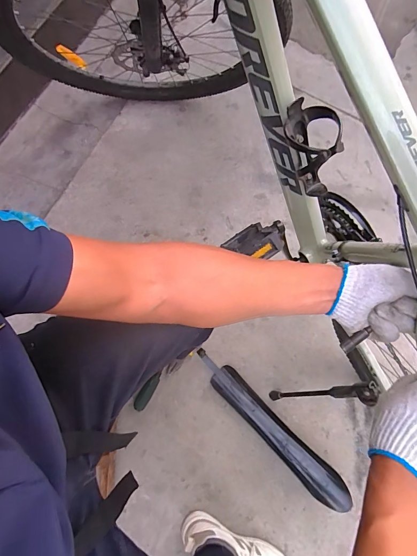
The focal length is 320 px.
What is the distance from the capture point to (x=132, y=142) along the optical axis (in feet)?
3.369

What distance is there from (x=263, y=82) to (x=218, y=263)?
26.0 centimetres

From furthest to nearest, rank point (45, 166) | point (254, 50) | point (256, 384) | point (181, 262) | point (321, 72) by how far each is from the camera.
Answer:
point (321, 72)
point (45, 166)
point (256, 384)
point (254, 50)
point (181, 262)

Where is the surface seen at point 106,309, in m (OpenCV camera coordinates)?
(-0.096, 0.030, 0.304)

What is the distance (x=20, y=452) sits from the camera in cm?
25.8

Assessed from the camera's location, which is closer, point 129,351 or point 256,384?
point 129,351

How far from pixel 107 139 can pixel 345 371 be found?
98.9 centimetres

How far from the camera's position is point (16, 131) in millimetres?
1042

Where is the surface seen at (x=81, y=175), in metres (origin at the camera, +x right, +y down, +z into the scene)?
(-0.388, -0.315, 0.989)

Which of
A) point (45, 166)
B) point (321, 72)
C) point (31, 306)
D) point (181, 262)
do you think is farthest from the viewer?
point (321, 72)

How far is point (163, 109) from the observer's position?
1060 millimetres

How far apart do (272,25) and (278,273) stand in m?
0.281

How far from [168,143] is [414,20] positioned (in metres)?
1.046

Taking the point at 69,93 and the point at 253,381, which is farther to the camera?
the point at 69,93

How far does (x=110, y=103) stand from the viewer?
105.1cm

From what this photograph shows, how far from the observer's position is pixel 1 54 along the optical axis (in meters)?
0.901

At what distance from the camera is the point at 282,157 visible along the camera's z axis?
19.74 inches

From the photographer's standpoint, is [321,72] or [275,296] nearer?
[275,296]

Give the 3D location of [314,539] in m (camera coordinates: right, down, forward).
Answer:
(0.261, 0.648, 0.801)

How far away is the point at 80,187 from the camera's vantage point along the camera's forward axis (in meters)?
0.990

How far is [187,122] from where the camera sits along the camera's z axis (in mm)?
1070

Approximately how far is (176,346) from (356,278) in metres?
0.244

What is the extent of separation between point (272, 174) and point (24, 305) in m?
0.928
